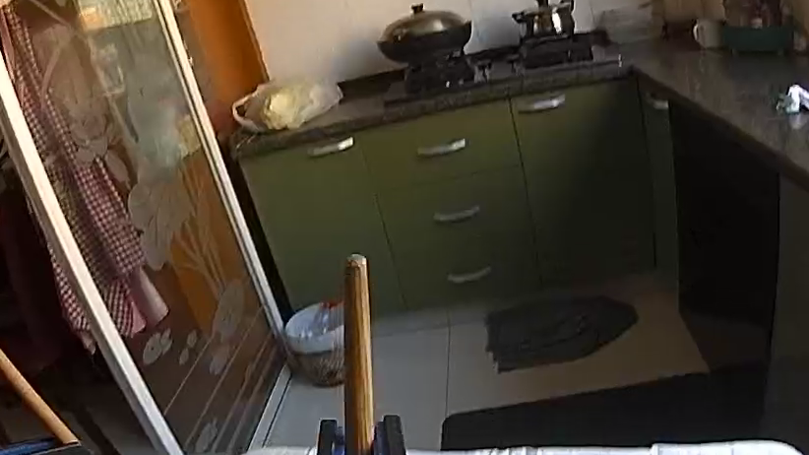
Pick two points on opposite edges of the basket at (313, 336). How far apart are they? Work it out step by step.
Physical size ≈ 27.1 cm
Opposite edges: (313, 304), (313, 383)
Size in pixels = 383 − 304 = 79 px
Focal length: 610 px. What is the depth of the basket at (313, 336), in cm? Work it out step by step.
Distance from the camera = focal length × physical size ÷ size in pixels = 610 × 27.1 ÷ 79 = 209.3 cm
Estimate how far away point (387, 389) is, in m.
1.912
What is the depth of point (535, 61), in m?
1.766
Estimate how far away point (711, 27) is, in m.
1.498
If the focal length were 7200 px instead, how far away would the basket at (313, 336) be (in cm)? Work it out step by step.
Distance from the camera = focal length × physical size ÷ size in pixels = 7200 × 27.1 ÷ 79 = 2469.9 cm
